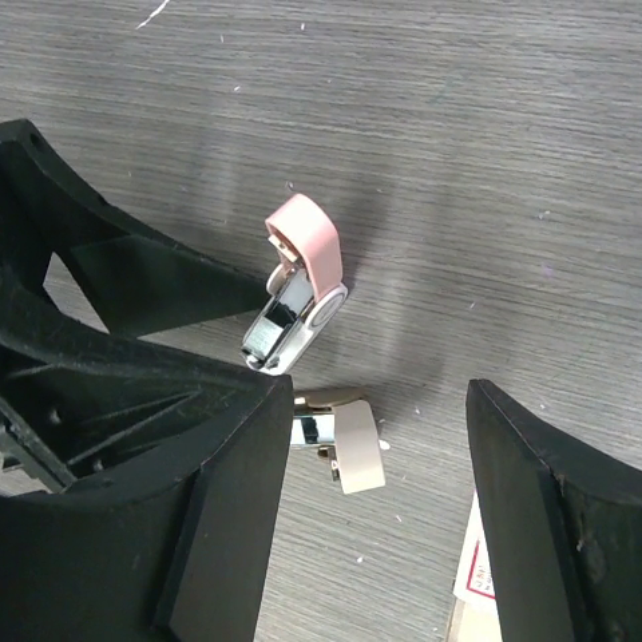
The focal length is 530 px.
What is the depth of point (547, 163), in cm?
21.3
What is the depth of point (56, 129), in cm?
28.9
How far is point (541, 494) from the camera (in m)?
0.079
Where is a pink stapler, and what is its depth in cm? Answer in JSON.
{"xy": [296, 220], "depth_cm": 18.0}
